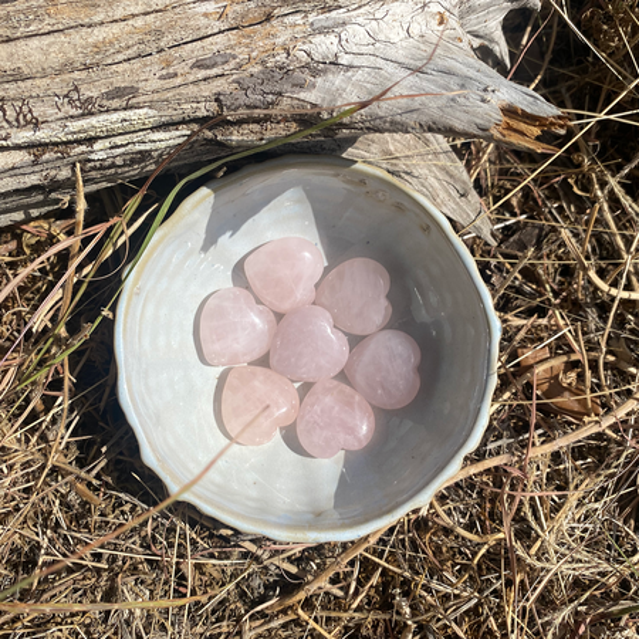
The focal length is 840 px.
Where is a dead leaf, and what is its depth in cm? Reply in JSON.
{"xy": [558, 386], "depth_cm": 36.4}
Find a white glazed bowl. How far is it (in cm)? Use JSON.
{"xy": [280, 463], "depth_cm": 34.8}
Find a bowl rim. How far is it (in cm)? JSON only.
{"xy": [440, 476], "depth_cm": 31.1}
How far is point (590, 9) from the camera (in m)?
0.361
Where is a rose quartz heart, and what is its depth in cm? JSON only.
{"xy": [284, 273], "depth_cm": 34.0}
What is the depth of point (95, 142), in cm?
29.2
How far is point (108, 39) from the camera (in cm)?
28.2
